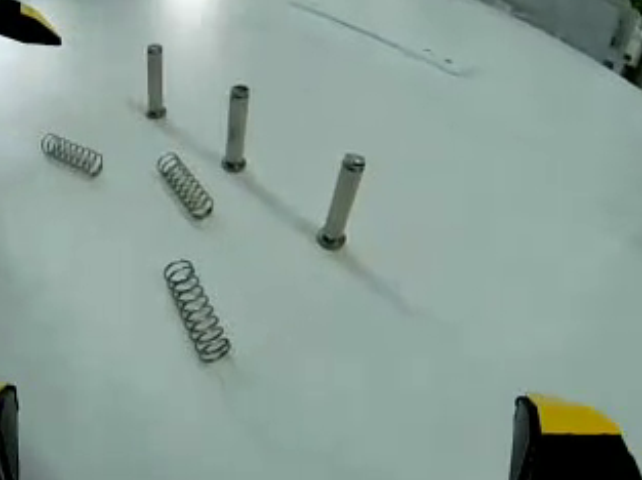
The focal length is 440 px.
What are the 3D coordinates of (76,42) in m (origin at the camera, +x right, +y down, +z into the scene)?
(-0.267, -0.218, 0.391)

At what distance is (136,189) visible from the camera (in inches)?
9.96

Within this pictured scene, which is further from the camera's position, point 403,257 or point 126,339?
point 403,257

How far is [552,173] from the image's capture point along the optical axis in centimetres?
37.5

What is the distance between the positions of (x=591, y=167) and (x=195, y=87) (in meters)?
0.417

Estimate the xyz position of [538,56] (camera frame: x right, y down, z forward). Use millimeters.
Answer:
(411, -315, 676)

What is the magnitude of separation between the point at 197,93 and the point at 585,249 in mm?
349

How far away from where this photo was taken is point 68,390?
0.521ft

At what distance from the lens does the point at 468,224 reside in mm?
295

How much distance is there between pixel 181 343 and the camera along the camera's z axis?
191mm

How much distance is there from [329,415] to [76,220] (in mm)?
175

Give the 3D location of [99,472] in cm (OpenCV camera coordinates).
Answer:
(-8.2, 9.6, 14.0)

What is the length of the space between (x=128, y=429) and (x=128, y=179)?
16.2 centimetres

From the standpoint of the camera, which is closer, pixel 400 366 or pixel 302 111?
pixel 400 366

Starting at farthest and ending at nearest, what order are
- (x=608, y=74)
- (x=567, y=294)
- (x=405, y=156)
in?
(x=608, y=74), (x=405, y=156), (x=567, y=294)

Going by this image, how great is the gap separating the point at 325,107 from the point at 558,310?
25.1 cm

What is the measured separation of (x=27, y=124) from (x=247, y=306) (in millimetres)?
234

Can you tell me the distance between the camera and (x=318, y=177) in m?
0.297

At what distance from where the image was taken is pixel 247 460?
0.161 meters

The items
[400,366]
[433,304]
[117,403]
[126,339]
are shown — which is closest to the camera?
[117,403]

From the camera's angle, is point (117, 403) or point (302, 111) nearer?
point (117, 403)

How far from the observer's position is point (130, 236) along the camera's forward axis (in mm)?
227

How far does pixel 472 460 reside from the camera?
178mm
